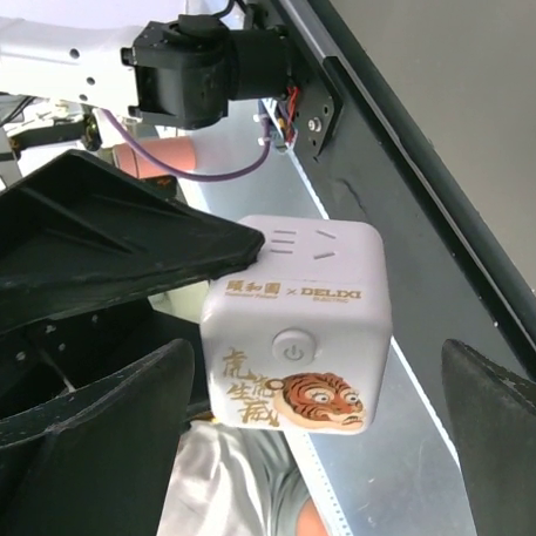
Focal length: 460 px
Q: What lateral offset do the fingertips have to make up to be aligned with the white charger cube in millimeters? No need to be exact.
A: left 5 mm
